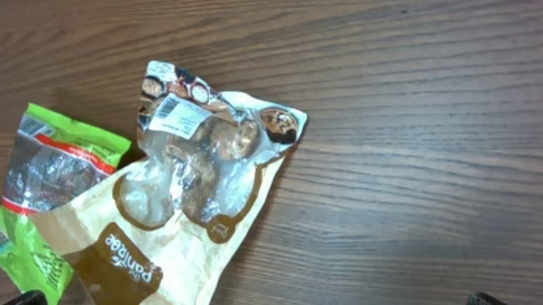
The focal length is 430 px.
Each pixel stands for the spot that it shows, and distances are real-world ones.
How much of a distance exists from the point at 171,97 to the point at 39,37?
221 mm

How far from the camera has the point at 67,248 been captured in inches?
13.90

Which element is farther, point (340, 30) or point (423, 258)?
point (340, 30)

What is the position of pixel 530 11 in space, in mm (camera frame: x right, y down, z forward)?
(197, -108, 330)

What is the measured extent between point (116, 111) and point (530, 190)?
375mm

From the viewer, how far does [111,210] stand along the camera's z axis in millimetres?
364

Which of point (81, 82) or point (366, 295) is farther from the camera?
point (81, 82)

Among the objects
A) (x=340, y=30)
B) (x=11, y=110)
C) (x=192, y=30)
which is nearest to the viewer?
(x=340, y=30)

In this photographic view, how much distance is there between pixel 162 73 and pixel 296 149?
137mm

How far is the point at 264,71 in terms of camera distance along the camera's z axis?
0.39 meters

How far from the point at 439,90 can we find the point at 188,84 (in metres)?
0.21

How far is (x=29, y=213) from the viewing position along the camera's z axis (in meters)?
0.39

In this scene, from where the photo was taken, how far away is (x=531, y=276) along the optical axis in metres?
0.31

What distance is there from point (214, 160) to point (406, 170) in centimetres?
15.8

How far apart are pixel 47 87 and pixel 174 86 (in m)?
0.19

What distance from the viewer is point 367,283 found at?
342mm

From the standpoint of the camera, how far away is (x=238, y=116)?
1.239 feet

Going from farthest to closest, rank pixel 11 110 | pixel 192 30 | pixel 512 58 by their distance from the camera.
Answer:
pixel 11 110
pixel 192 30
pixel 512 58

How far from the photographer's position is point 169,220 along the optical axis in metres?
0.36

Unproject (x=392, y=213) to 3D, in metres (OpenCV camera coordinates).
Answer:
(0.096, 0.049, 0.342)

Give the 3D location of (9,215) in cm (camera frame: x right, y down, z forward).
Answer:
(-25.4, 6.1, 39.7)

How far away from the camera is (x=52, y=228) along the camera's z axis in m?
0.36

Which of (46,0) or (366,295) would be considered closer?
(366,295)
